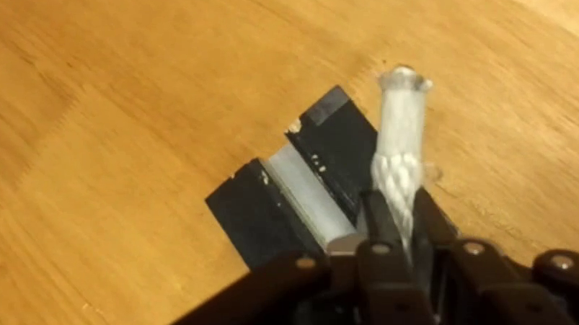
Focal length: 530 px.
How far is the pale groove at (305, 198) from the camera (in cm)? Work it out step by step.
True size ~ 1.4 cm
Edge pixels: (293, 207), (324, 186)
Size in the image = sqrt((324 - 293)**2 + (207 - 186)**2) = 37 px
Depth = focal length * true size / size in the image = 530 * 1.4 / 37 = 20.1 cm
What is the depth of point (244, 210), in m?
0.20
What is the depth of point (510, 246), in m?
0.22
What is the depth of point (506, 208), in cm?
22.3
